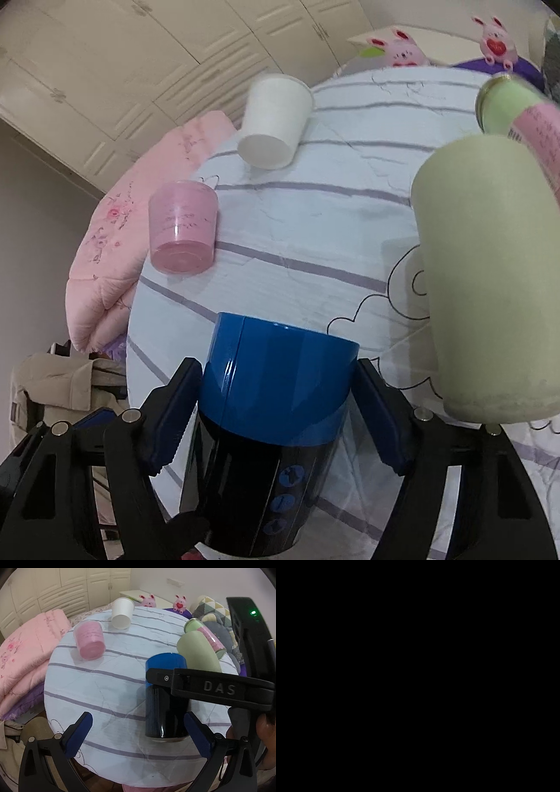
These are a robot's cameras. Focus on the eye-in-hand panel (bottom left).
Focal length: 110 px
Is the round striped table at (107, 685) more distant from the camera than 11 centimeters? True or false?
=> true
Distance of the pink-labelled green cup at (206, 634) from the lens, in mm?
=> 231 millimeters
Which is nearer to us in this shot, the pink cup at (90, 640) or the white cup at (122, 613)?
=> the pink cup
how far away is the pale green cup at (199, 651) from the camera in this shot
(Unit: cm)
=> 18.5 centimeters
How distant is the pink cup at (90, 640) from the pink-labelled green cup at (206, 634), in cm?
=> 27.6 centimeters
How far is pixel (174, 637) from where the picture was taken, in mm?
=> 293 millimeters
